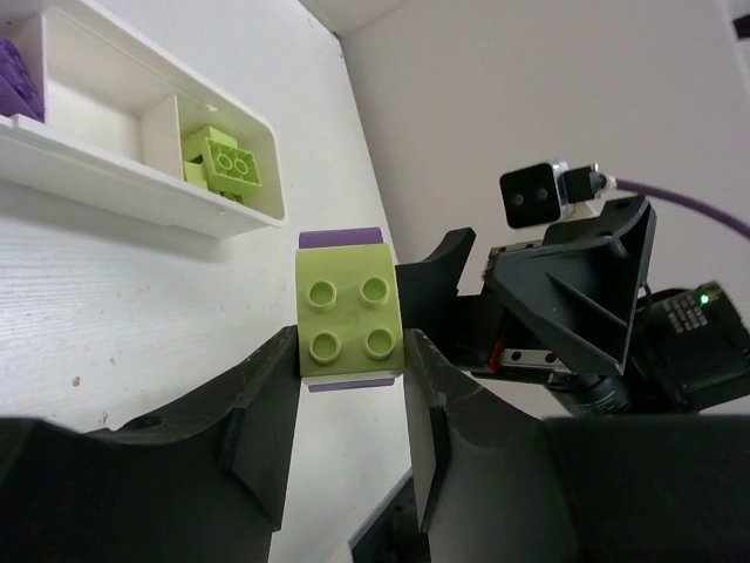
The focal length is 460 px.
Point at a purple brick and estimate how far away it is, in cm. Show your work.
Location: (345, 237)
Edges: (298, 240), (381, 235)
Span in pixels = sqrt((381 - 298)**2 + (240 - 235)**2) = 83 px
Actual span ~ 3.2 cm
Depth = focal length * actual span / span in pixels = 460 * 3.2 / 83 = 17.7 cm
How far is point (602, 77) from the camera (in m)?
0.679
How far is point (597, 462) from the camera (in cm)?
3.3
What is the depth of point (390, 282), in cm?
15.1
